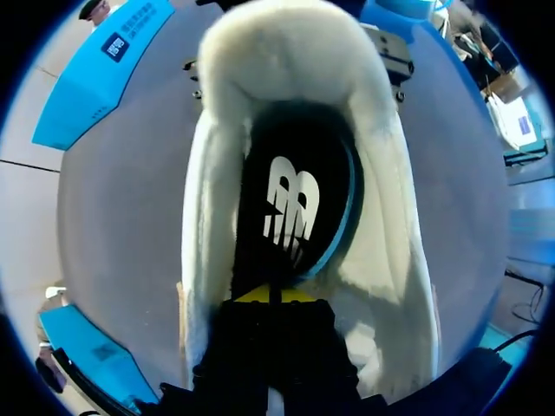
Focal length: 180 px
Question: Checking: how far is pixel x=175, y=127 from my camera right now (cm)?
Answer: 15.5 cm, roughly.

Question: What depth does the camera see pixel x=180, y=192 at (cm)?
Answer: I'd say 15.2 cm.

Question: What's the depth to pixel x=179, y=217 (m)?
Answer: Close to 0.151 m.

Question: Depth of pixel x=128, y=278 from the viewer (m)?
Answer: Its depth is about 0.159 m.

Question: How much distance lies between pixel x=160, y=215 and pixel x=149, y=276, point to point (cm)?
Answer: Around 7.0 cm.

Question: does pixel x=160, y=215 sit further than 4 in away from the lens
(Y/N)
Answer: Y

